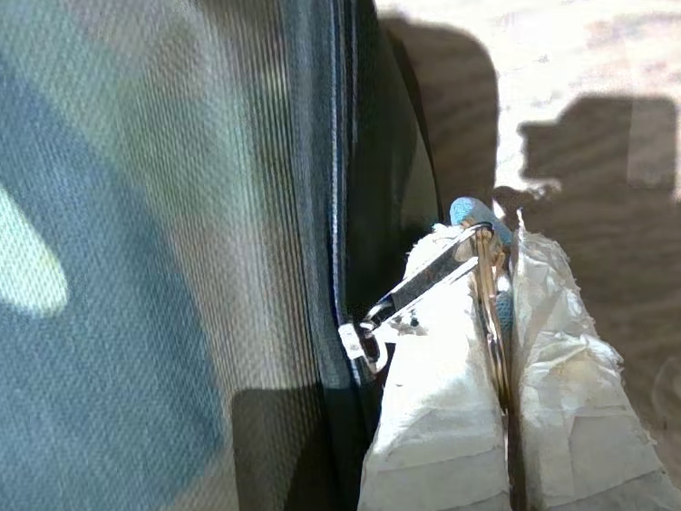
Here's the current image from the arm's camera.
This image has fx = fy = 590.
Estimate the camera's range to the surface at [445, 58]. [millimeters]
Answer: 260 mm
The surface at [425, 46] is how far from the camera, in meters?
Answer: 0.262 m
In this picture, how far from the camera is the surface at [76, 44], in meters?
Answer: 0.111 m
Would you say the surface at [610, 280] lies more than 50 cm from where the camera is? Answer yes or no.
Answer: No
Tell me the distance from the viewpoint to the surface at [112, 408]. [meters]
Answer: 0.117 m
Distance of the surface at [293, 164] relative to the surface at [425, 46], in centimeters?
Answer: 17.9 cm
